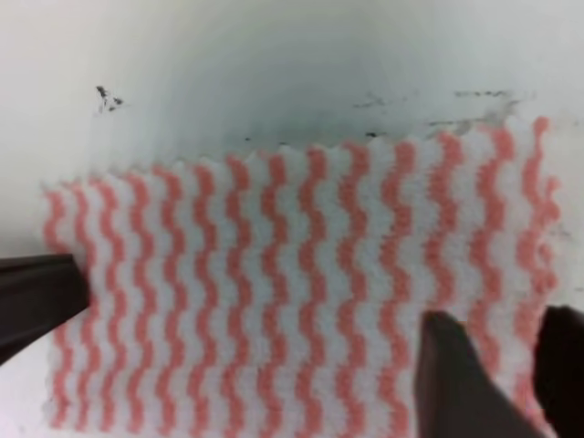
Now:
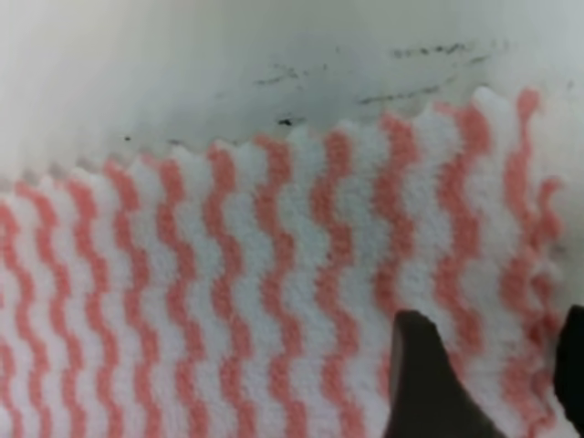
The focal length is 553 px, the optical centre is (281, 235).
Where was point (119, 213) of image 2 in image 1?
[232, 191]
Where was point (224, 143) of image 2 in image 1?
[320, 145]
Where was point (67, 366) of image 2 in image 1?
[173, 308]
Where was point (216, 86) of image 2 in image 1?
[319, 105]
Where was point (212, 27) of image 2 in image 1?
[321, 66]
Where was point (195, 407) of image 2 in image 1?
[277, 339]
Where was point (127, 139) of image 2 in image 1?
[247, 139]
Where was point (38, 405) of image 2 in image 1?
[142, 339]
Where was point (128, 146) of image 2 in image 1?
[247, 144]
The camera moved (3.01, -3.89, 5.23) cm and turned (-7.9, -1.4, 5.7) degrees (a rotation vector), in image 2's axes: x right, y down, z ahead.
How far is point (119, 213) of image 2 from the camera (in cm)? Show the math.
In image 1: (232, 191)
Lens distortion: small
With the camera's turn undone = (232, 191) rotated by (7.9, 1.4, -5.7) degrees = (237, 118)
Shift in x = 237 - 119 = 118 px
Pixels from centre = 237 - 281 = -44 px
Depth = (focal length * move right - pixels from centre * move ahead) / shift = (553 * 3.01 - (-44) * 5.23) / 118 = (1664.53 - (-230.12)) / 118 = 1894.65 / 118 = 16.1 cm
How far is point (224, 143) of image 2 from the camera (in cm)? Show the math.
In image 1: (320, 145)
Lens distortion: small
With the camera's turn undone = (320, 145) rotated by (7.9, 1.4, -5.7) degrees = (322, 60)
Shift in x = 322 - 224 = 98 px
Pixels from centre = 322 - 281 = 41 px
Depth = (focal length * move right - pixels from centre * move ahead) / shift = (553 * 3.01 - 41 * 5.23) / 98 = (1664.53 - 214.43) / 98 = 1450.1 / 98 = 14.8 cm
